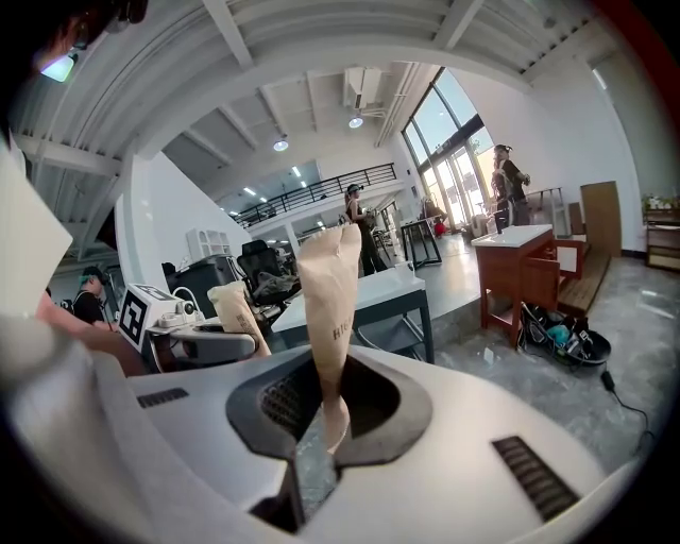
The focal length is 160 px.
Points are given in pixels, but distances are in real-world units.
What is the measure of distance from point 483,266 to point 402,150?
19.868ft

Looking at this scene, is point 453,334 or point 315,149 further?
point 315,149

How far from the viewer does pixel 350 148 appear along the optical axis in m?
5.875

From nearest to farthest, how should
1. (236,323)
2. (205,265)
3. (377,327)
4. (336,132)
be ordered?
(236,323), (377,327), (205,265), (336,132)

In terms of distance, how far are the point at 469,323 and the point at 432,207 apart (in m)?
4.661

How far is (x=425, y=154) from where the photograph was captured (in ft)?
14.176

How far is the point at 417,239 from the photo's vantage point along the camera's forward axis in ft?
13.599

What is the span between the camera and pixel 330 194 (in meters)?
6.379

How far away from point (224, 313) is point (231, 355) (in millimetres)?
49

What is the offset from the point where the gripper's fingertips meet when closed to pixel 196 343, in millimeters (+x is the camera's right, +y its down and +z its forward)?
(-148, 30, 24)

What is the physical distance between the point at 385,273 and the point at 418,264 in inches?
71.68

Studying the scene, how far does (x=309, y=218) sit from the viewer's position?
22.745ft

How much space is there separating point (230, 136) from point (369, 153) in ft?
18.381

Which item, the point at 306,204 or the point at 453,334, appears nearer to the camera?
the point at 453,334

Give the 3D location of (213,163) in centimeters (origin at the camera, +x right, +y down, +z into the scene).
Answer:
(-511.9, -425.4, 483.9)

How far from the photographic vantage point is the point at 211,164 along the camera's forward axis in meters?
4.853

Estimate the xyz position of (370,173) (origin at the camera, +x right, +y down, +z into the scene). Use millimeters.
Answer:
(1318, -3912, 6081)

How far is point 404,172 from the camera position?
5477 millimetres

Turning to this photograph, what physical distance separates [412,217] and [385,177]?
6.632 ft

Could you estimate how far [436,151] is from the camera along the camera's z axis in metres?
3.757

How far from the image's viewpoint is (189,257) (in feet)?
7.385

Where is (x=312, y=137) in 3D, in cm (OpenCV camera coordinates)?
(-107.8, -543.6, 559.8)

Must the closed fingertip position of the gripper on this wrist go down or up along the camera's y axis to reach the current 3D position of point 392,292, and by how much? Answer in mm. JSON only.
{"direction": "down", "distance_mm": 49}

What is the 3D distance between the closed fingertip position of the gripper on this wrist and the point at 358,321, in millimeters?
560

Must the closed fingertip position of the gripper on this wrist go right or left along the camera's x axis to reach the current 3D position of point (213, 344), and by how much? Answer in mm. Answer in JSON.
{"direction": "left", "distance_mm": 129}

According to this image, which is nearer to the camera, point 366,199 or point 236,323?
point 236,323

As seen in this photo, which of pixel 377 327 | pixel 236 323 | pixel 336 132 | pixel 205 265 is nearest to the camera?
pixel 236 323
